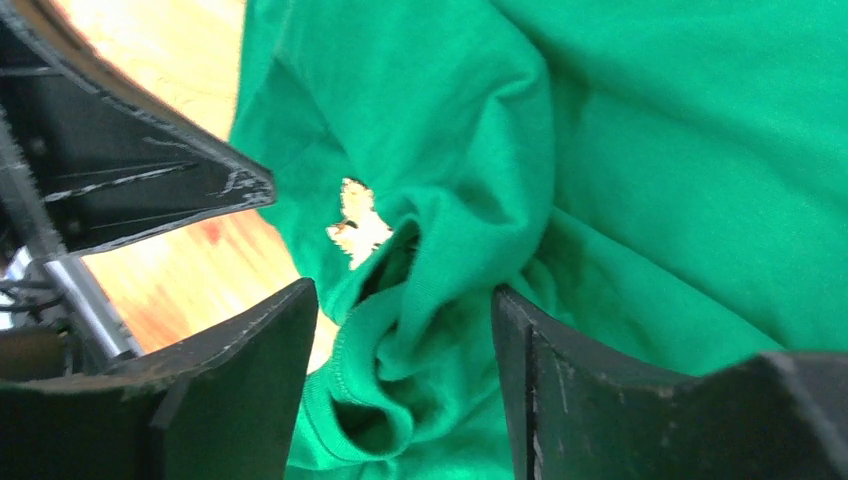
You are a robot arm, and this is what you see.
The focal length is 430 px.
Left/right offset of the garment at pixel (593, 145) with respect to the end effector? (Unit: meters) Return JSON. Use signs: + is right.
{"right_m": 0.074}

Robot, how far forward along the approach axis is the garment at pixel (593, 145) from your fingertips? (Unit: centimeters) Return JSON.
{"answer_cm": 5.4}

